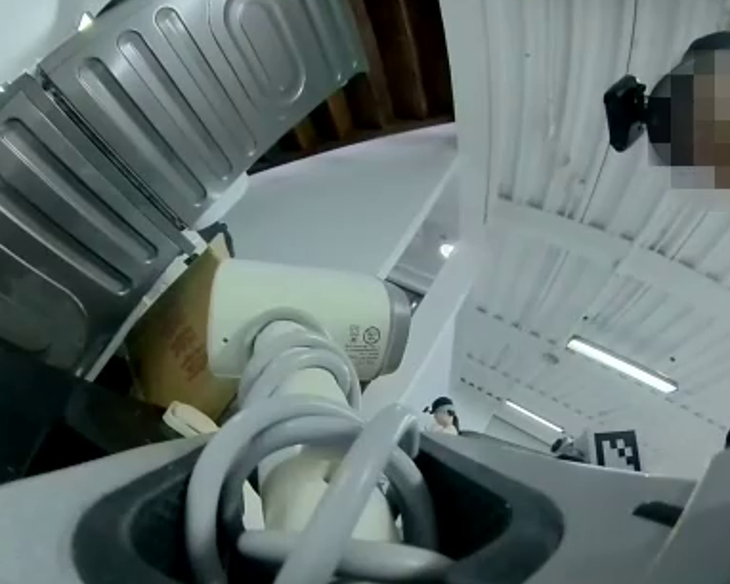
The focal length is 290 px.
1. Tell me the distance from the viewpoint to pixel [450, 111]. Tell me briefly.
170.5 cm from the camera.
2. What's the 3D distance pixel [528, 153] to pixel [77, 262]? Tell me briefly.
Somewhere around 234.8 cm.
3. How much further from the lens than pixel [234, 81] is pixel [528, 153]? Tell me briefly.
Approximately 123.3 cm.
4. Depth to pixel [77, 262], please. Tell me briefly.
It's about 40.6 cm away.
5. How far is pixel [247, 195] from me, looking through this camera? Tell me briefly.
Looks like 206.0 cm.
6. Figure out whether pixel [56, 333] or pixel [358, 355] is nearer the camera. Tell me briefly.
That's pixel [358, 355].
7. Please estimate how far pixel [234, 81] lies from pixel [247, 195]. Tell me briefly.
roughly 166.9 cm
